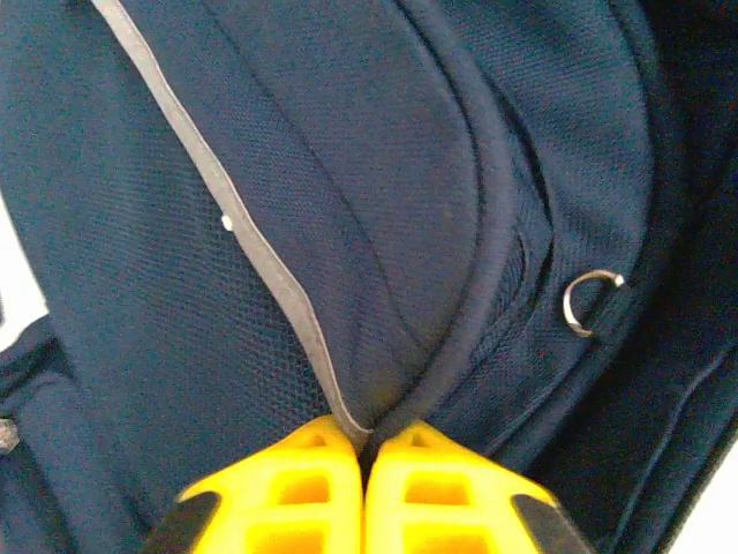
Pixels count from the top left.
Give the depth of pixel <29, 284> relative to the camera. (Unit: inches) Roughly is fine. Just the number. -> 7
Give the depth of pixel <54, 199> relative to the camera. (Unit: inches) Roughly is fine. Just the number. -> 6
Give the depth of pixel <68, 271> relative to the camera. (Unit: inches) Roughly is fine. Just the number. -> 6
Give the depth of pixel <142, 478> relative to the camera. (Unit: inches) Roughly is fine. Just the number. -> 5
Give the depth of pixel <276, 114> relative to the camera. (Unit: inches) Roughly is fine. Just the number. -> 4
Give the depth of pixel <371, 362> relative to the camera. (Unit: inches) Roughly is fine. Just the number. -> 3
